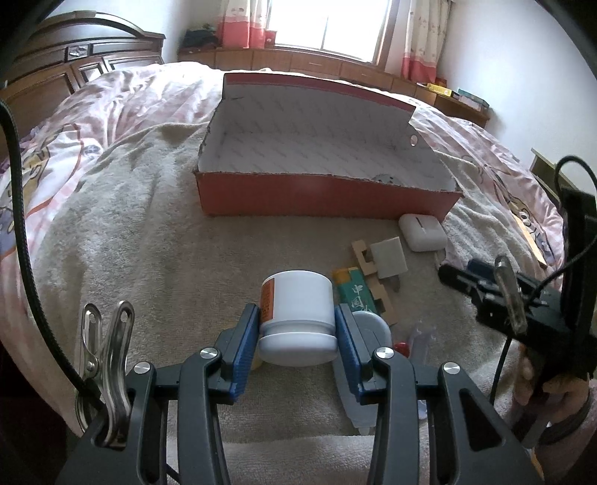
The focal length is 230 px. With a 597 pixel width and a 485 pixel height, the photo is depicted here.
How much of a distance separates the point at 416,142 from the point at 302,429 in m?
0.367

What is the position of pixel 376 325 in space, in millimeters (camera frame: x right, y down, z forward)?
(48, 46, 131)

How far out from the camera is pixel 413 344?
14.4cm

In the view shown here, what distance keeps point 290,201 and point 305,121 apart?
0.170 m

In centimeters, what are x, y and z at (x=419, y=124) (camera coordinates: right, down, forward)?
(29.6, -31.0, 44.6)

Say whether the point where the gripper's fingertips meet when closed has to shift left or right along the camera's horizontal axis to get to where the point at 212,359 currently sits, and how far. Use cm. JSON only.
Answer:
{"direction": "left", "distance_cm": 3.1}

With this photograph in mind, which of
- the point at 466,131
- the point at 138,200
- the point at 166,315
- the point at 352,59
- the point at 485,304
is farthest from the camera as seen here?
the point at 352,59

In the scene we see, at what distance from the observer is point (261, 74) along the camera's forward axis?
21.9cm

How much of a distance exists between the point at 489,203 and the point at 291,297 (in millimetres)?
446

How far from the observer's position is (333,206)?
20.3cm

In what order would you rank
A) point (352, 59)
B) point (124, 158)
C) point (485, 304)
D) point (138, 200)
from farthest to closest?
point (352, 59)
point (124, 158)
point (138, 200)
point (485, 304)

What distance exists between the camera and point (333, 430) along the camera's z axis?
0.112 m

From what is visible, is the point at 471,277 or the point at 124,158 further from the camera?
the point at 124,158

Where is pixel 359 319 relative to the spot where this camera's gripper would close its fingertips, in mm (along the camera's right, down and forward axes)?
(39, 9, 6)

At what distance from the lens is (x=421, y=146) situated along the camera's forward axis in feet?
0.903

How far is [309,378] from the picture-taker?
0.132m

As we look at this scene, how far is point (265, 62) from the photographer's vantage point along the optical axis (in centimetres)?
168.3

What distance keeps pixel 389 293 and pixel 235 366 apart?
146 millimetres

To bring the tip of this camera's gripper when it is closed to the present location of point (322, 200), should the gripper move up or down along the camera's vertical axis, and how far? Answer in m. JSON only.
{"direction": "up", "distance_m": 0.078}

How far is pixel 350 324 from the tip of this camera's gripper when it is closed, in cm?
4.0

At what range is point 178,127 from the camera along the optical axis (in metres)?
0.273

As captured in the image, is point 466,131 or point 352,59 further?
point 352,59

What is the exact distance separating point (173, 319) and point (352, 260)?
0.149 m

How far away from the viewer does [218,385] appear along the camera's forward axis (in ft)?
0.213

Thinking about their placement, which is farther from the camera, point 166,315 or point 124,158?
point 124,158

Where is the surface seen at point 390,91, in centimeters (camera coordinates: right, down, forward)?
(102.0, -177.8, 196.2)

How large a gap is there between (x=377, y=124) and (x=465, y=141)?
0.465 m
